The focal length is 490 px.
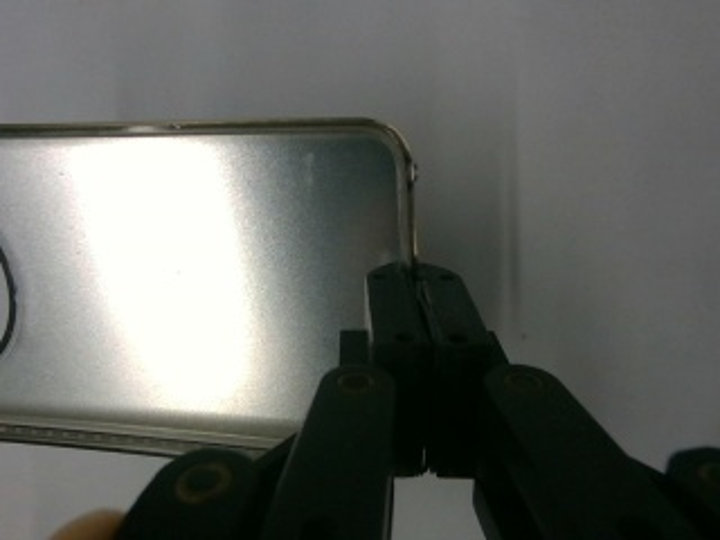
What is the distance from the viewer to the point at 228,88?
170mm

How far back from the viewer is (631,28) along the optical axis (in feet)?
0.380

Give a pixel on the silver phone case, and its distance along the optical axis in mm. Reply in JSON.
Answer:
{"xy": [174, 271], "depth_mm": 105}

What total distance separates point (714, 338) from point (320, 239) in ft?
0.316

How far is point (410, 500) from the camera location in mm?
153

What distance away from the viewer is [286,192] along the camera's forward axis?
97 millimetres

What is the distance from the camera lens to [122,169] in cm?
10.2

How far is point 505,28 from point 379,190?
0.224 ft

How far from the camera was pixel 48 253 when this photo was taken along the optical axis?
0.367ft

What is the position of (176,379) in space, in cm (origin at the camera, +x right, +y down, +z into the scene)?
(-4.2, 2.5, 11.3)

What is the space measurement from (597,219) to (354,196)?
6.7 centimetres

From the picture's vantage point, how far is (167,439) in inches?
4.73

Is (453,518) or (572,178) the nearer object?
(572,178)

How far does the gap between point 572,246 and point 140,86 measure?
6.54 inches

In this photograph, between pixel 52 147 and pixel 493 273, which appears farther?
pixel 493 273

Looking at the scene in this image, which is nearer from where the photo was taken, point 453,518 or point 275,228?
point 275,228

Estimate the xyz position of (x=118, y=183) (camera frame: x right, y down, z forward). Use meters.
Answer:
(-0.051, -0.018, 0.103)

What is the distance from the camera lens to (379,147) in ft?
0.305
